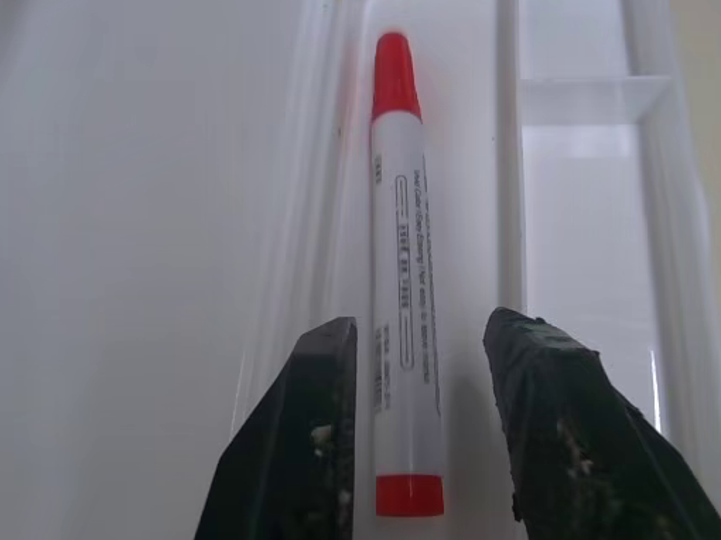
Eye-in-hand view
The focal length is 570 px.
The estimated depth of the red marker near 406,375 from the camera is 0.12 m.
